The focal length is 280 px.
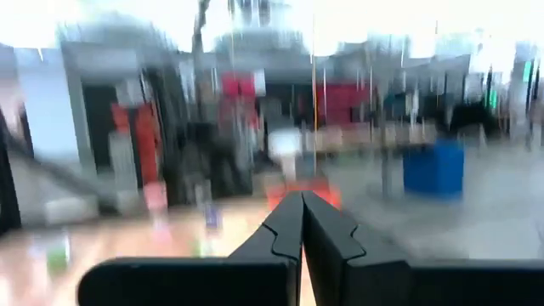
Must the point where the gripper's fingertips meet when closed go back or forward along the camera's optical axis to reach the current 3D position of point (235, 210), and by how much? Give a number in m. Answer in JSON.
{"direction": "forward", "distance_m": 0.602}

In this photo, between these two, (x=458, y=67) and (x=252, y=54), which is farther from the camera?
(x=458, y=67)

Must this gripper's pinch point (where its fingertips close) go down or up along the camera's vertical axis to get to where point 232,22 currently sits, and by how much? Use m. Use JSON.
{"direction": "up", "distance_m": 1.375}

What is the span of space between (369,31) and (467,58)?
57.78 inches

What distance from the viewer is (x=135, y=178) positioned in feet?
8.884

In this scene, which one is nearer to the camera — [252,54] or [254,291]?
[254,291]

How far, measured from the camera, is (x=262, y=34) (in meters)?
2.886

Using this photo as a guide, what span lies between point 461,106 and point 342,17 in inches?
82.41

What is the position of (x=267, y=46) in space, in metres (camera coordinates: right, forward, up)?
(-0.059, 2.917, 1.161)

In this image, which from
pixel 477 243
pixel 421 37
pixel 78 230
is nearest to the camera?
pixel 78 230

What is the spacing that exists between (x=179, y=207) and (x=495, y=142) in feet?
15.610

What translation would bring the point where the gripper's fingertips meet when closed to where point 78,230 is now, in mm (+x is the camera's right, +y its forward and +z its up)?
(-450, 512, -150)

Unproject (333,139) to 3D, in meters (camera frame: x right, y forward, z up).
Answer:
(0.579, 2.648, 0.159)

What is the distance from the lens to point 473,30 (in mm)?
3468

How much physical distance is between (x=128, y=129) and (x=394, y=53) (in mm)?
3087

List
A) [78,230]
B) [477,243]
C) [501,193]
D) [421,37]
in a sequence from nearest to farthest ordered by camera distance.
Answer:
[78,230]
[477,243]
[501,193]
[421,37]

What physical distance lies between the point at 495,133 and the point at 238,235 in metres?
4.714

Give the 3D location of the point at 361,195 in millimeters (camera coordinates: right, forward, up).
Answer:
(1017, 3174, -443)

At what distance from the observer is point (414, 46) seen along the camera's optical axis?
3.355 m

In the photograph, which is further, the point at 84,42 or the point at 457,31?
the point at 457,31

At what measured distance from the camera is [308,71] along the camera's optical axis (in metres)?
3.076

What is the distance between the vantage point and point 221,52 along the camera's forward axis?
280.2 cm

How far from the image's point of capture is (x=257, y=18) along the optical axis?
285.0 cm

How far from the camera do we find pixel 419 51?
3.387 meters

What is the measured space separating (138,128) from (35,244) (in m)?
2.285

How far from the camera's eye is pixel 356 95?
3.303m

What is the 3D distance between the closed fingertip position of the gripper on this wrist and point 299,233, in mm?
38
